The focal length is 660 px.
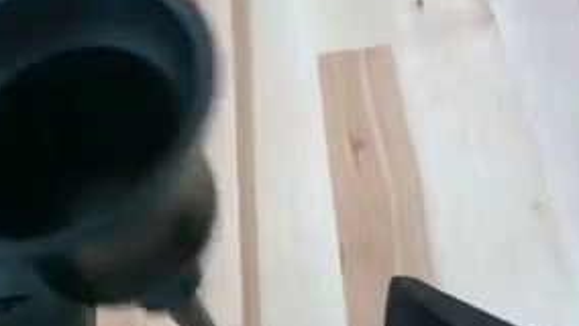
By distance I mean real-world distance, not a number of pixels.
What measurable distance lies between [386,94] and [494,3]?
7.8 cm

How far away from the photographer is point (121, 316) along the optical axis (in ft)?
0.960

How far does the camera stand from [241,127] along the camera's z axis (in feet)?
1.120

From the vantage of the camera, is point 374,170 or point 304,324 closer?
point 304,324

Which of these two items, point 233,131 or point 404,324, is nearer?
point 404,324

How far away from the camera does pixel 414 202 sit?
0.310 metres

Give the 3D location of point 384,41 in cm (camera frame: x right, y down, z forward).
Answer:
(4.7, -6.3, 35.9)

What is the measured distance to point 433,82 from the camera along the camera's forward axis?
0.343 meters

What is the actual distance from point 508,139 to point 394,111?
0.053 m

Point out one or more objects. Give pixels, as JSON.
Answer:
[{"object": "cup", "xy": [47, 123]}]

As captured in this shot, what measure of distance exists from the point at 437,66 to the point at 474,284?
0.377ft

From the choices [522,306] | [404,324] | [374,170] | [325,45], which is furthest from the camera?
[325,45]

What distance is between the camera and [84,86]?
6.9 centimetres

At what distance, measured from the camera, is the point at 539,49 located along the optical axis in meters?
0.346

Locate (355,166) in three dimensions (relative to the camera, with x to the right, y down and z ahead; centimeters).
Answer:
(3.0, 0.2, 32.3)

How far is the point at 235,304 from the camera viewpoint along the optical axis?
29.2 cm

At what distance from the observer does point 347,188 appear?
1.041ft

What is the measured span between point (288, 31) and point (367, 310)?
16.2cm
